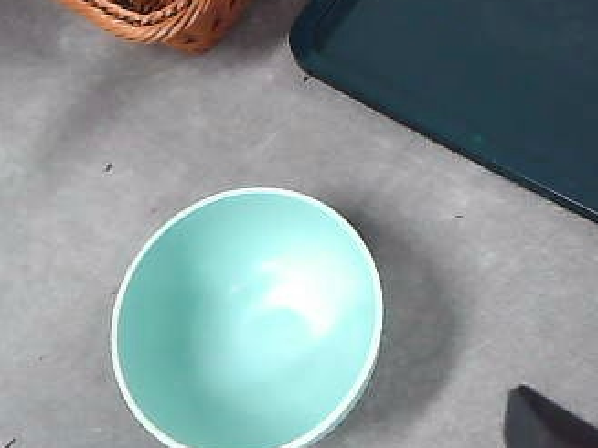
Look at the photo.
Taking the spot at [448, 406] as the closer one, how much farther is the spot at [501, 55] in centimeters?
6.0
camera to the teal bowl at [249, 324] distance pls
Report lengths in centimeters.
40.0
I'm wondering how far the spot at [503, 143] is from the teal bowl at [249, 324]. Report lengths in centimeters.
15.0
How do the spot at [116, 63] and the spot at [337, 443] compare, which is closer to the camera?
spot at [337, 443]
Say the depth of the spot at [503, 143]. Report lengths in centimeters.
40.1
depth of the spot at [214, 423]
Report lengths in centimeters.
35.4
